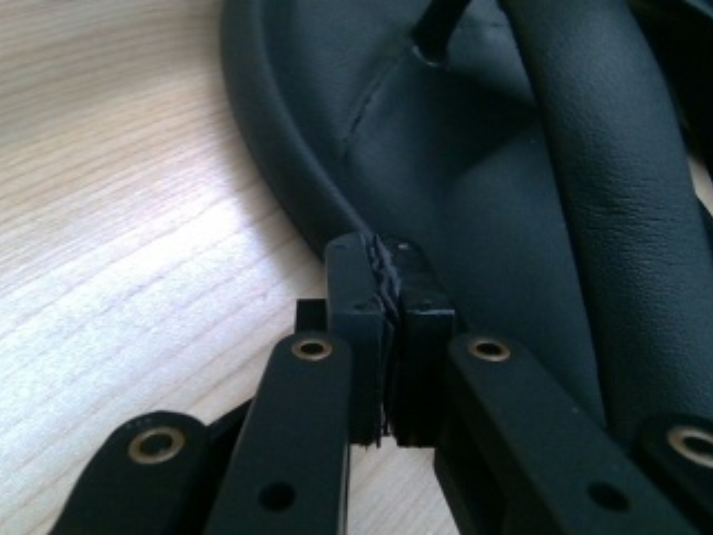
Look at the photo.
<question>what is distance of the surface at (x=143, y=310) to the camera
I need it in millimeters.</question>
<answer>110 millimeters</answer>
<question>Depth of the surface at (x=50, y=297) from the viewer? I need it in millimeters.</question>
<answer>103 millimeters</answer>
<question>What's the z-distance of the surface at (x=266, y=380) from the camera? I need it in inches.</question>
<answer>2.6 inches</answer>
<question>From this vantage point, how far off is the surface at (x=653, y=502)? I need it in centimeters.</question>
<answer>5.0 centimeters</answer>
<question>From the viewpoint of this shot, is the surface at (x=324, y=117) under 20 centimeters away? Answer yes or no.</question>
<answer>Yes</answer>
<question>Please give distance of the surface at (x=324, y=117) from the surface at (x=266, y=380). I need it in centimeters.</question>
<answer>8.1 centimeters</answer>
